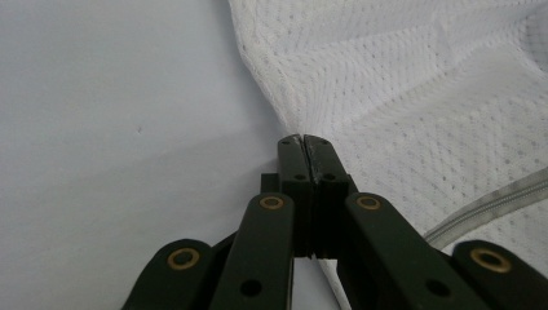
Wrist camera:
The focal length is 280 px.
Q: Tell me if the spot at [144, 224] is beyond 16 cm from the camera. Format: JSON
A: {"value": false}
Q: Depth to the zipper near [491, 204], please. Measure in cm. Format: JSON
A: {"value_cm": 16.4}
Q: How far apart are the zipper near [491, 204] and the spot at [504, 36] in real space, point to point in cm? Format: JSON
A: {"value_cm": 14.4}
